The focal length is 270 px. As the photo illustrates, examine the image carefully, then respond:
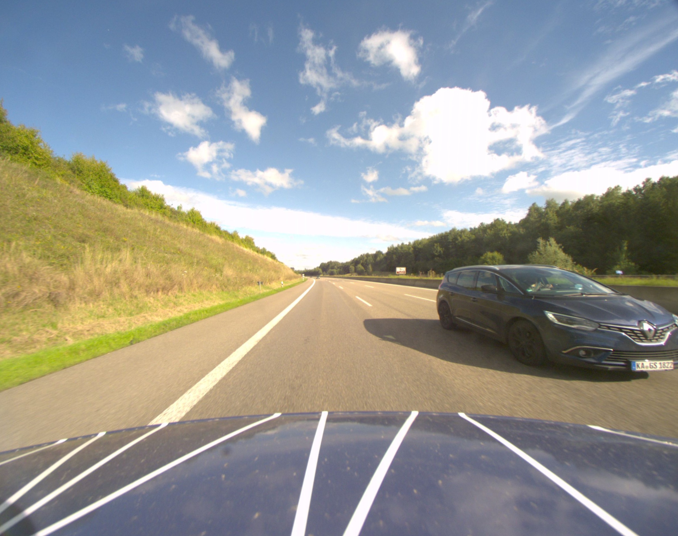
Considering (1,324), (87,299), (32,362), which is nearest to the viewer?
(32,362)

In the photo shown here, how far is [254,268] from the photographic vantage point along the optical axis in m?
43.1

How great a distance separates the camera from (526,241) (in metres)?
68.6

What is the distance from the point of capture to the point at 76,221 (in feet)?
46.7

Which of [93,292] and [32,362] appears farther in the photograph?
[93,292]

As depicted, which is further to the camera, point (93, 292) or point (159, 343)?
point (93, 292)

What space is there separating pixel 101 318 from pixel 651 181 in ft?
319

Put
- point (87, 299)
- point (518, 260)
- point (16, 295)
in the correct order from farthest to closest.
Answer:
1. point (518, 260)
2. point (87, 299)
3. point (16, 295)

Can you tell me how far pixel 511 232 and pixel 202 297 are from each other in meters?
78.3

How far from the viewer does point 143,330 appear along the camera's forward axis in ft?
26.7

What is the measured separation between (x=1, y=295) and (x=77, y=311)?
199cm

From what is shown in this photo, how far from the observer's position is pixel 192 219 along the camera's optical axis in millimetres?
54472

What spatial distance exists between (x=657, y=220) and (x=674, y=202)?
129 inches

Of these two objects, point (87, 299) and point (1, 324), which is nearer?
point (1, 324)

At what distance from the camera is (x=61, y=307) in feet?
26.6

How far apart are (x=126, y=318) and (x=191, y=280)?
23.6 feet

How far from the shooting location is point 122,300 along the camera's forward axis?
35.4ft

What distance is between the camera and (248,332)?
7.94m

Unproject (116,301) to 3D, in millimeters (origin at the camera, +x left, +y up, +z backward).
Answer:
(9201, -1407, -10442)

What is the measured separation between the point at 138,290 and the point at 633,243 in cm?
7315

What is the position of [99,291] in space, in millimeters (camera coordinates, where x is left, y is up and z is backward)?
(9334, -904, -9811)

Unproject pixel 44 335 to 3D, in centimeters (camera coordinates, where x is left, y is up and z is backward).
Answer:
(809, -184, -678)

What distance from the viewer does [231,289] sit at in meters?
23.6
